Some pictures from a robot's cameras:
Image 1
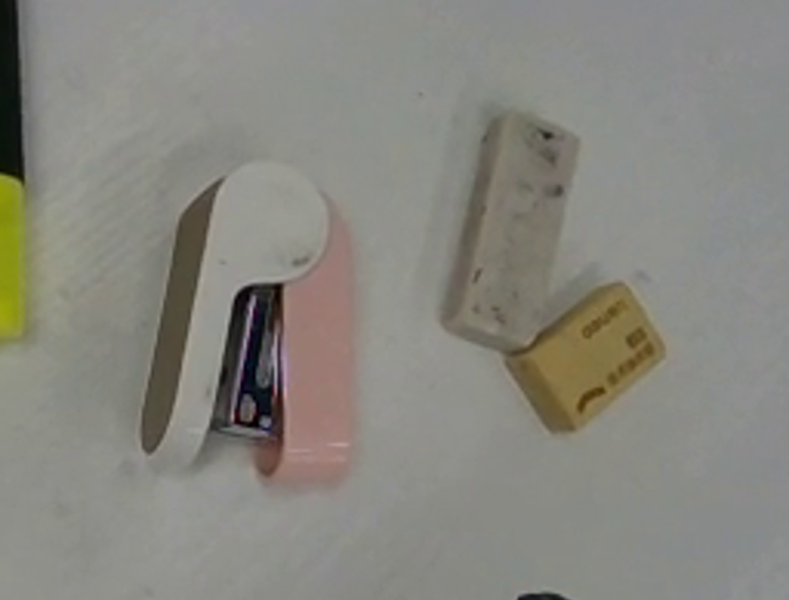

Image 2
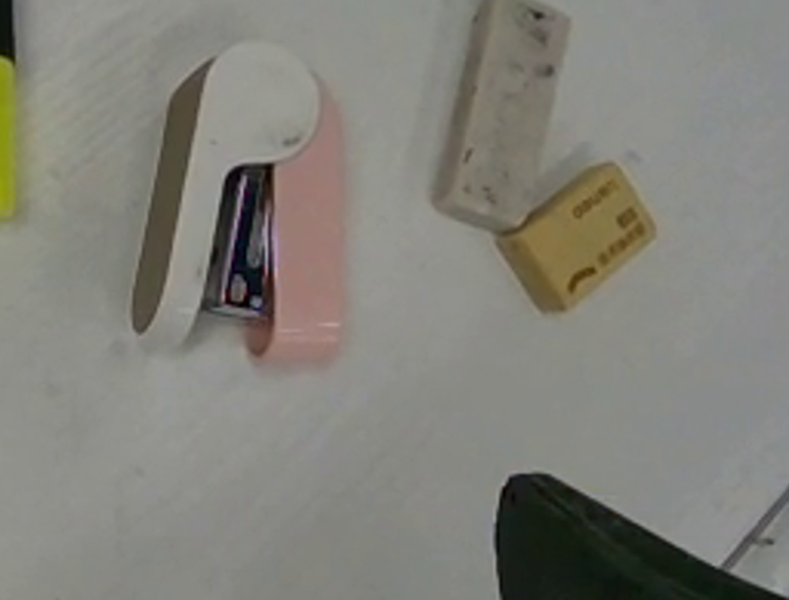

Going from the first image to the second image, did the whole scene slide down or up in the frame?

Up

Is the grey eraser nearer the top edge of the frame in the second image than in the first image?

Yes

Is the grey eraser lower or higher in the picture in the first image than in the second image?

Lower

